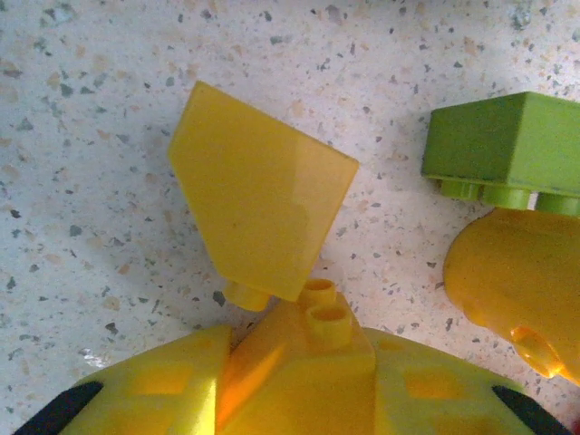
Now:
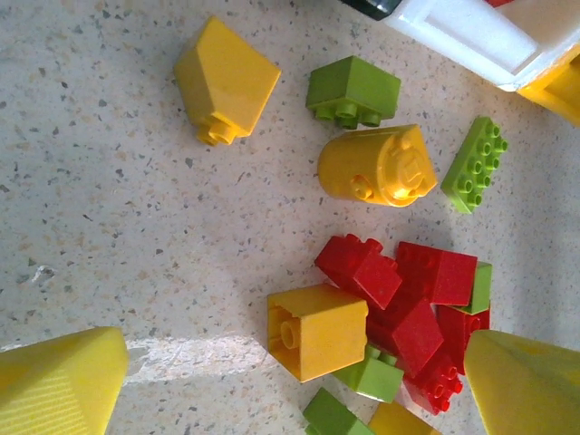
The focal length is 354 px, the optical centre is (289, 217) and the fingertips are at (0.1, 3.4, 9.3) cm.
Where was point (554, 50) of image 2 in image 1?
out of view
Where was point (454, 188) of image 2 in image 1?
out of view
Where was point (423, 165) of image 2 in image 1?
out of view
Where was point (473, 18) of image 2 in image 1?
out of view
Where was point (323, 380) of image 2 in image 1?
out of view
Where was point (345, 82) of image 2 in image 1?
[508, 154]
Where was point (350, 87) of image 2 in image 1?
[518, 163]
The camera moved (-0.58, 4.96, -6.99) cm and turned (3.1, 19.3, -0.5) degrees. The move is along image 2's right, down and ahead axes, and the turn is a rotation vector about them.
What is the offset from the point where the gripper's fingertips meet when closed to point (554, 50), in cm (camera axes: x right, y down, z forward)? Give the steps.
In image 1: out of view, so can't triangulate
Depth by eye ≈ 20.3 cm
Right of the camera ≈ 15.4 cm
Down from the camera ≈ -9.7 cm
Offset = (right, down, depth) - fingertips = (15.4, -9.7, 20.3) - (0.1, 3.4, 9.3) = (15.3, -13.1, 11.0) cm
Between the fingers? no
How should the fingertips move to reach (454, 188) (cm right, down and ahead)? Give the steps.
In image 1: out of view, so can't triangulate
Depth by eye ≈ 23.7 cm
Right of the camera = (x - centre x) · depth / focal length = (454 - 289) · 23.7 / 354 = 11.0 cm
Down from the camera = (y - centre y) · depth / focal length = (188 - 217) · 23.7 / 354 = -1.9 cm
Offset = (right, down, depth) - fingertips = (11.0, -1.9, 23.7) - (0.1, 3.4, 9.3) = (10.9, -5.3, 14.4) cm
Between the fingers? no
